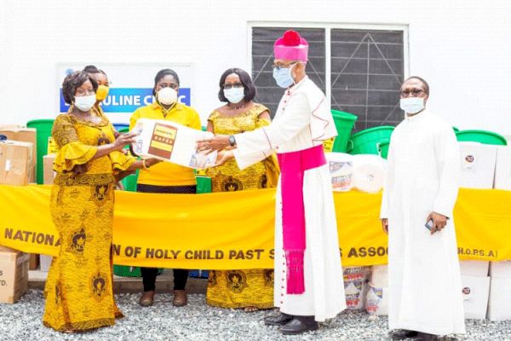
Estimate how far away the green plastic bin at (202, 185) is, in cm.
518.8
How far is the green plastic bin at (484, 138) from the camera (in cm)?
491.4
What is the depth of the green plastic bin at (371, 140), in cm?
538.3
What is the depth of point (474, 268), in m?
4.562
